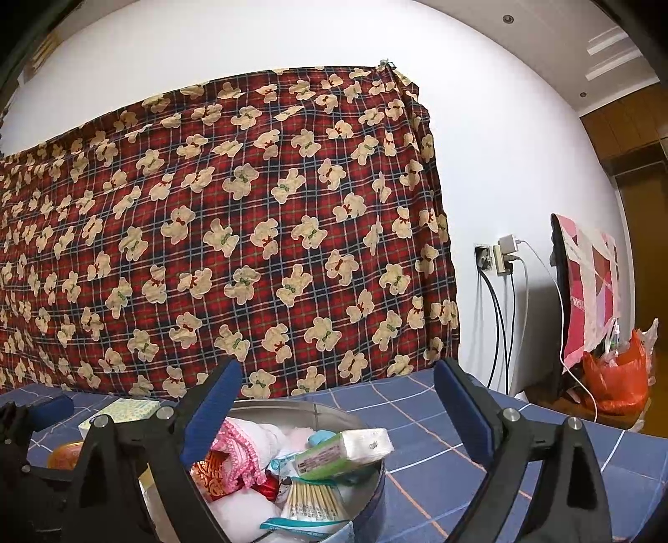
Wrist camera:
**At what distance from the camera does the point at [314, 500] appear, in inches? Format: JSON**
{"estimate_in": 6.0}

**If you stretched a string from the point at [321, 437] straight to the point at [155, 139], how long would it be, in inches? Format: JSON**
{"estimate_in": 26.8}

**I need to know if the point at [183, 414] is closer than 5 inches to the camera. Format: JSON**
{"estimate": true}

